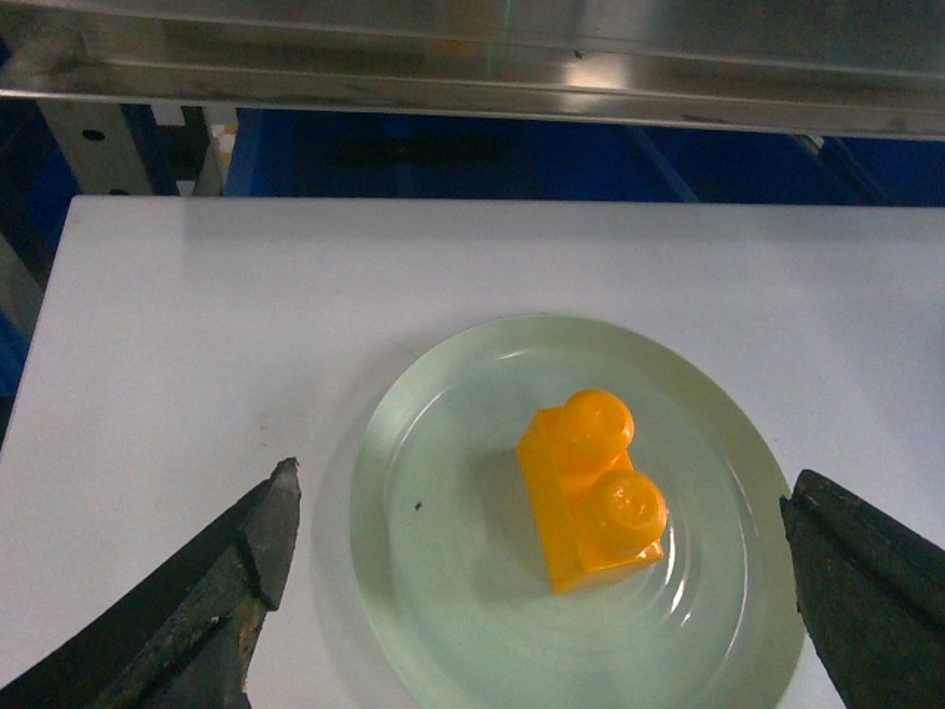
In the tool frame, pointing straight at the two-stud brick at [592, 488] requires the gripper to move down.
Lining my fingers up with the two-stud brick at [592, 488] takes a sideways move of 27 millimetres right.
